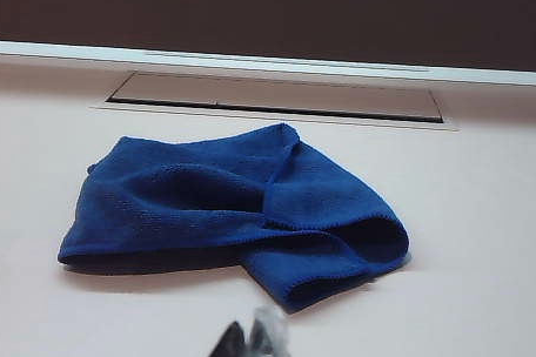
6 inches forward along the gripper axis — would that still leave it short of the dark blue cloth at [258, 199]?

yes

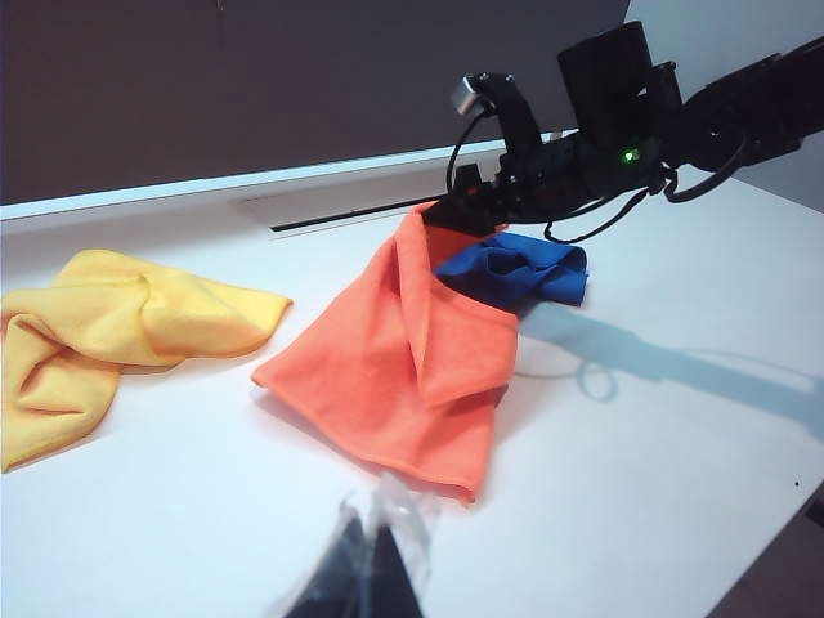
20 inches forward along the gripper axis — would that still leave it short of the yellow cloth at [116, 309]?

no

